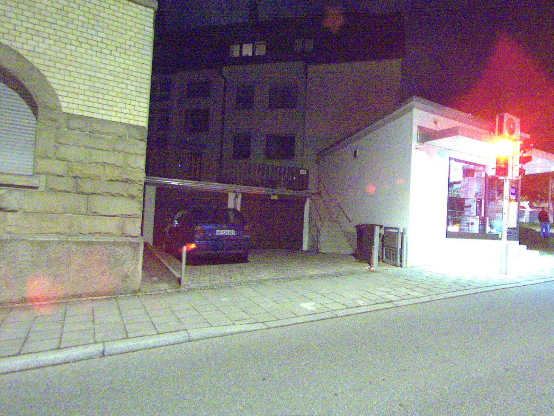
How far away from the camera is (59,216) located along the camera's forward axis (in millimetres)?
5274

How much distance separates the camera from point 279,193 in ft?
43.6

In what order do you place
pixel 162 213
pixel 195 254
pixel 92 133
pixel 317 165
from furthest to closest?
1. pixel 317 165
2. pixel 162 213
3. pixel 195 254
4. pixel 92 133

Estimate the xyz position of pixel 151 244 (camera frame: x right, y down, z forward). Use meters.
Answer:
(-3.87, 1.09, 10.76)

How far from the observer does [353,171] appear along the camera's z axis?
1228 cm

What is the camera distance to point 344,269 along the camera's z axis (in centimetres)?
786

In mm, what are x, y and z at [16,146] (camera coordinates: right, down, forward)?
(-3807, -857, 5227)

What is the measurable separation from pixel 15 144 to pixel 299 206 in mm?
9781

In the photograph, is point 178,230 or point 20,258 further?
point 178,230

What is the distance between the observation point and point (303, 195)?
1358 cm

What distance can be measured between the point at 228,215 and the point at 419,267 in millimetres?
4921

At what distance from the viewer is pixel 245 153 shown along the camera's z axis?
63.3 feet

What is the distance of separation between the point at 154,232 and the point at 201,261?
429cm

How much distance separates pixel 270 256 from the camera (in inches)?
389

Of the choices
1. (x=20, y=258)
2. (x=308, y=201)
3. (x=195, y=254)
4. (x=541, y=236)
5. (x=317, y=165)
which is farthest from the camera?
(x=541, y=236)

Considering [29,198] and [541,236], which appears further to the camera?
[541,236]

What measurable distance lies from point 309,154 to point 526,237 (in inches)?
499

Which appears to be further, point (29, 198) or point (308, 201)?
point (308, 201)

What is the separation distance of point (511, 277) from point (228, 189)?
9262mm

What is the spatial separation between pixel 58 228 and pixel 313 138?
1377cm

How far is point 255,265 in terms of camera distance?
8273 millimetres

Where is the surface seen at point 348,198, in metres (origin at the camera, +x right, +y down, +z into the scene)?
(2.70, -0.36, 12.67)

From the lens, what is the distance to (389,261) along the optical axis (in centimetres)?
935
